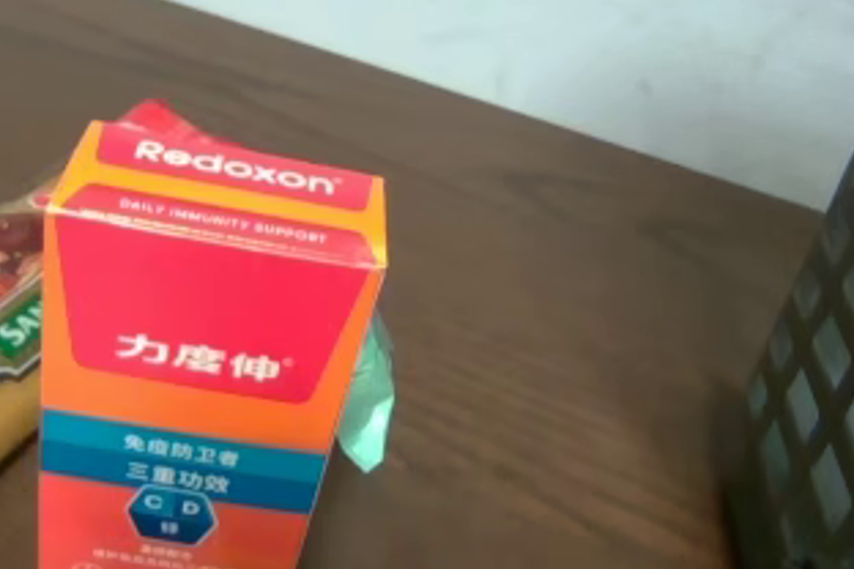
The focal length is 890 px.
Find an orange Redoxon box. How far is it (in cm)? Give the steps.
Location: (206, 381)
Endpoints: (43, 366), (341, 412)
Span in pixels = sqrt((341 - 43)^2 + (412 - 366)^2) = 302 px
True span ≈ 6.6 cm
Distance = focal length * true span / span in pixels = 890 * 6.6 / 302 = 19.5 cm
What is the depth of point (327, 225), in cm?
18.5
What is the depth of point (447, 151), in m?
0.55
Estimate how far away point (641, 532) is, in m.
0.33
